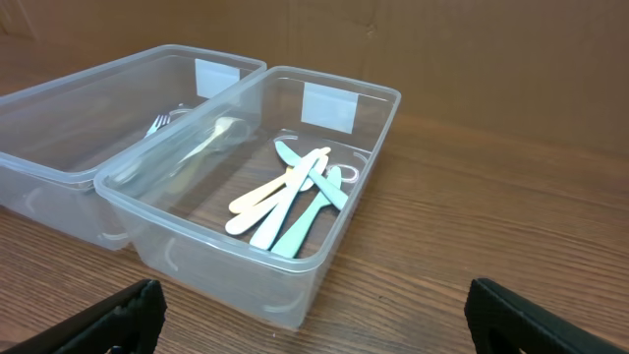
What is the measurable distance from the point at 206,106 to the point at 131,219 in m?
0.152

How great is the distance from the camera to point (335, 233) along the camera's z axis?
20.9 cm

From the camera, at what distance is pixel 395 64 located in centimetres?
56.4

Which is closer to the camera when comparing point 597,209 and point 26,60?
point 597,209

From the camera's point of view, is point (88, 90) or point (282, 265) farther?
point (88, 90)

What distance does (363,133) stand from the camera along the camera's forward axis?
466 millimetres

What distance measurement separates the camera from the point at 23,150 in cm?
35.0

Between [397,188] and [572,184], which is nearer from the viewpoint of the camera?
[397,188]

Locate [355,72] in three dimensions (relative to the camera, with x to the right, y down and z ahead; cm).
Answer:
(8.2, -19.4, 59.5)

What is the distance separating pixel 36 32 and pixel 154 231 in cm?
88.8

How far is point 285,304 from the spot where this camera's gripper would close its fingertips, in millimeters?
144

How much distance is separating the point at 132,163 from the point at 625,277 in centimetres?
48.3

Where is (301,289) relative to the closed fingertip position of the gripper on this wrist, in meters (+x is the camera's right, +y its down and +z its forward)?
(-0.006, 0.039, 0.113)

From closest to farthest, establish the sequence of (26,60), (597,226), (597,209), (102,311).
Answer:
(102,311)
(597,226)
(597,209)
(26,60)

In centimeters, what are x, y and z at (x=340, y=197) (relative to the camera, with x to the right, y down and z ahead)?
(3.3, 2.4, 36.7)

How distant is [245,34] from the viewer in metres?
0.620

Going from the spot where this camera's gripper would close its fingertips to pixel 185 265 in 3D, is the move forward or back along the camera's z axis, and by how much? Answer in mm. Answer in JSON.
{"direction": "forward", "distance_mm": 156}

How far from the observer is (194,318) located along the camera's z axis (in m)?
0.255

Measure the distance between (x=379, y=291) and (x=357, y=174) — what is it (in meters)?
0.174

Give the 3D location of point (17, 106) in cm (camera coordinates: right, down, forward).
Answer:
(-30.8, -7.3, 33.1)

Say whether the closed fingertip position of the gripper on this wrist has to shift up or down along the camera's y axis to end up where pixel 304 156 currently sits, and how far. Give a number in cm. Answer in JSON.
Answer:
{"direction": "up", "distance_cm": 6.2}

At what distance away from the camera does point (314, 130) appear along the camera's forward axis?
494mm

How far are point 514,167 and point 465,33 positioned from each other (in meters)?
0.223

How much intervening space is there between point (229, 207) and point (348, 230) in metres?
0.133

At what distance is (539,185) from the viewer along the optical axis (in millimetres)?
442

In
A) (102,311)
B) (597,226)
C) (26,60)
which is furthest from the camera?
(26,60)

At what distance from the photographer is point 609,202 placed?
422 millimetres
